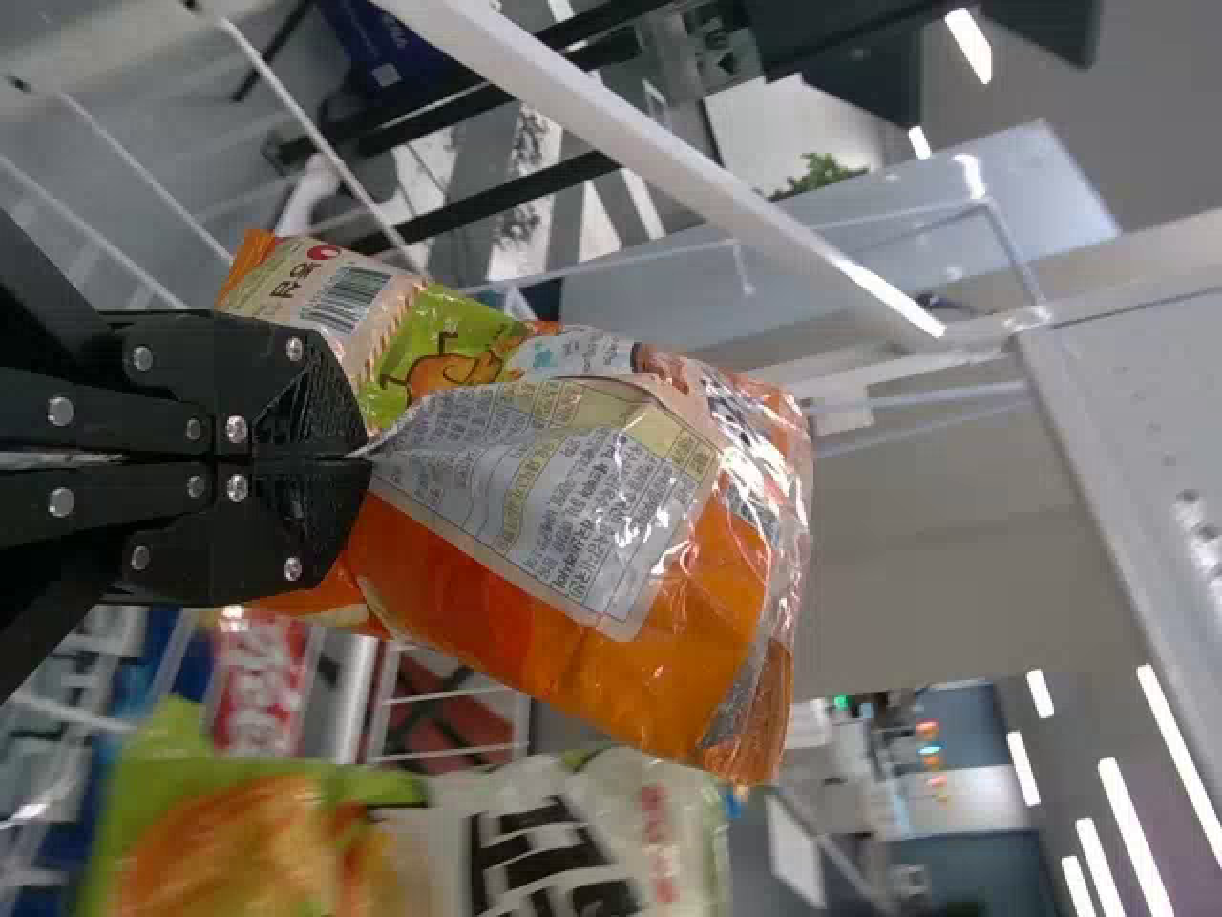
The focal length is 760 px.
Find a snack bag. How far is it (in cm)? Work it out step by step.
Position in the image: (608, 831)
Endpoints: (105, 808), (720, 808)
Size in pixels = 720 − 105 = 615 px
True size ≈ 20.7 cm
Distance = focal length × true size ÷ size in pixels = 760 × 20.7 ÷ 615 = 25.6 cm
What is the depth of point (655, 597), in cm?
15.5
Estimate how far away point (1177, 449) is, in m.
0.28
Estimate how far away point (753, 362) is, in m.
1.84
